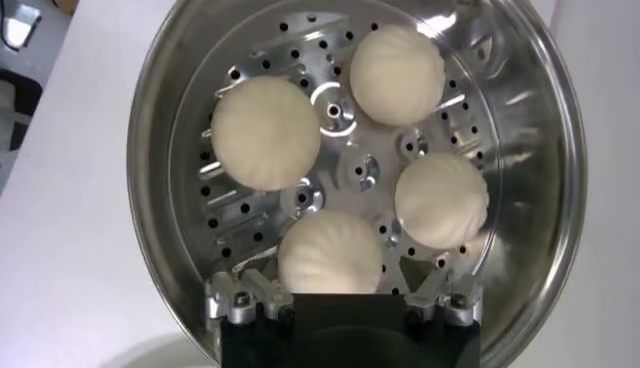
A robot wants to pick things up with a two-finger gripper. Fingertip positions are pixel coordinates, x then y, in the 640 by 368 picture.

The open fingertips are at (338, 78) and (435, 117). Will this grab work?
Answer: Yes

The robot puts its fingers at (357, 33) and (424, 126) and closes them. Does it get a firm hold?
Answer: Yes

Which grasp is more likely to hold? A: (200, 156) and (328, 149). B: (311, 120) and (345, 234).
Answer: A

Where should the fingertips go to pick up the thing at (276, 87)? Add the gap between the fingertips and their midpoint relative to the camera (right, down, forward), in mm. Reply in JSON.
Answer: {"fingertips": [[239, 78], [293, 195]], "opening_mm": 89, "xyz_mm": [-39, -33, 227]}

